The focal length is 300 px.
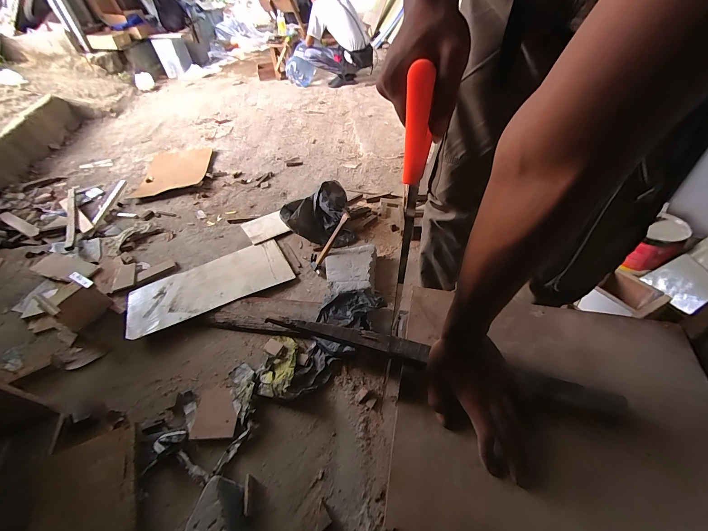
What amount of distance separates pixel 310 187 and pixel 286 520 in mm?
1375

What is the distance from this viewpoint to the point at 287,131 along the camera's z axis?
7.007 feet

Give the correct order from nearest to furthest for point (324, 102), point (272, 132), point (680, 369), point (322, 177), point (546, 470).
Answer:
point (546, 470), point (680, 369), point (322, 177), point (272, 132), point (324, 102)

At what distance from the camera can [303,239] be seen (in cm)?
124.2

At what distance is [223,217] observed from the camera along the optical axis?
1.463 m

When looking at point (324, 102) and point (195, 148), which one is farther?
point (324, 102)

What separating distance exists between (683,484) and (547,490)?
14.3 centimetres

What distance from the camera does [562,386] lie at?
383 mm

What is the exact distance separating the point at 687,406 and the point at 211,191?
1.836 metres

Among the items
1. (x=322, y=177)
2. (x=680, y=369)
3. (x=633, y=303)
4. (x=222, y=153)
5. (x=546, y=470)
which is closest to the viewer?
(x=546, y=470)

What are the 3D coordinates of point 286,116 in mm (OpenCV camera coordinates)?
(-522, -1162, 2311)

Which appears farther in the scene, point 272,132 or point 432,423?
point 272,132

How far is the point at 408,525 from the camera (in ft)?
1.017

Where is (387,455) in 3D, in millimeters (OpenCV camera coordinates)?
(81, 453, 713)

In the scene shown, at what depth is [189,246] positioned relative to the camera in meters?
1.289

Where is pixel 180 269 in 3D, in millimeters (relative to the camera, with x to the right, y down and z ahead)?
(-686, 16, 1179)

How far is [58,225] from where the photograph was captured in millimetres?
1450

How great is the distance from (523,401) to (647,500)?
14.3cm

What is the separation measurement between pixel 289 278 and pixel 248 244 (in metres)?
0.287

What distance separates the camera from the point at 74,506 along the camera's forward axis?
611 millimetres

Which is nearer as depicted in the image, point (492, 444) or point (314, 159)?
point (492, 444)

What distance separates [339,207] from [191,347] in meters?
0.765

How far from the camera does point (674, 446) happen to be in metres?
0.339
